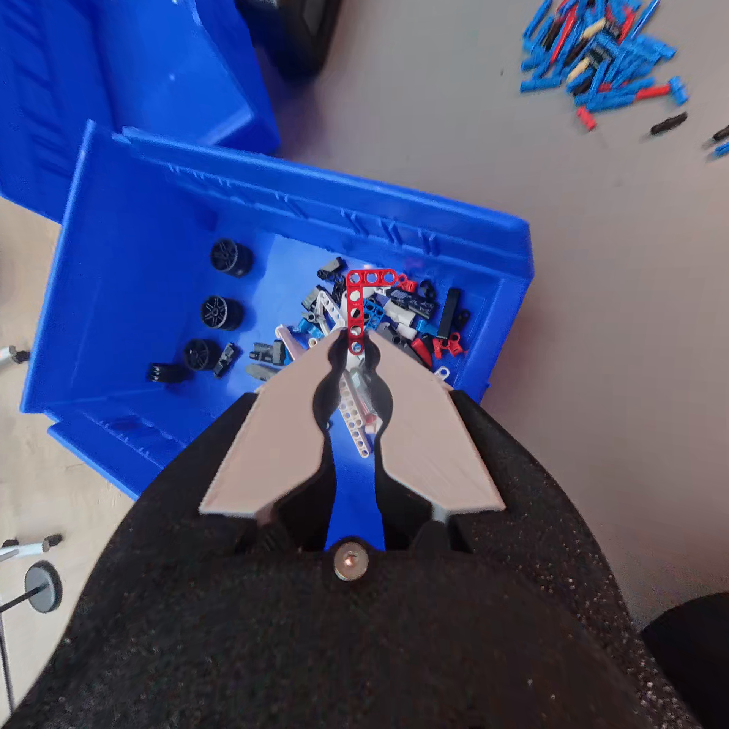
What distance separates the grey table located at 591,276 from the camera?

Roughly 19.9 centimetres.

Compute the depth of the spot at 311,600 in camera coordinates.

Somewhere near 4.7 centimetres.

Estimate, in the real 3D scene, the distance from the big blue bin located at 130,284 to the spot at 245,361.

Best guess: 11.0 centimetres.

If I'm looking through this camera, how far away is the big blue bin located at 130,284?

Approximately 25.5 centimetres.

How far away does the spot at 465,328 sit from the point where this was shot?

Around 21.9 centimetres.

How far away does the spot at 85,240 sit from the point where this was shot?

Depth: 22.1 centimetres.

